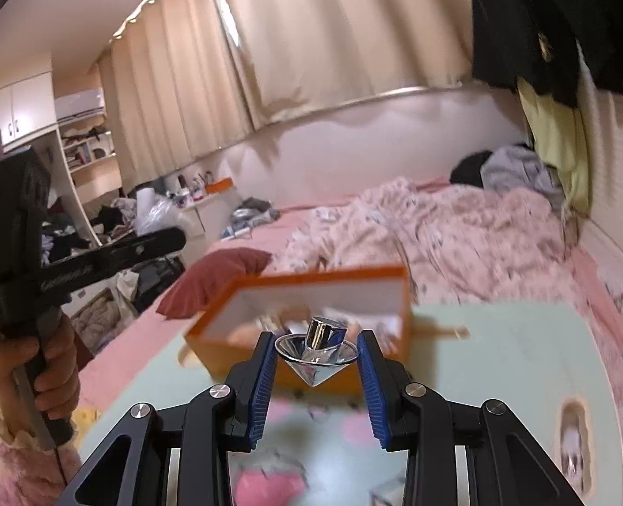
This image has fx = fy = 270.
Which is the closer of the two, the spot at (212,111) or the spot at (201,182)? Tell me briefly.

The spot at (212,111).

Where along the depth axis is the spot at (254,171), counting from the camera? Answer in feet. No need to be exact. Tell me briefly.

6 feet.

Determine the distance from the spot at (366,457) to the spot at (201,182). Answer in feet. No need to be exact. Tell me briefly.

Somewhere around 7 feet.

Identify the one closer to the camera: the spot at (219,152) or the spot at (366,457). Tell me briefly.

The spot at (366,457), I think.

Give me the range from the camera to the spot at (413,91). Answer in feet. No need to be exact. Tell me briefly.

Maybe 4 feet.

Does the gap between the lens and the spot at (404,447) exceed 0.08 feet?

yes

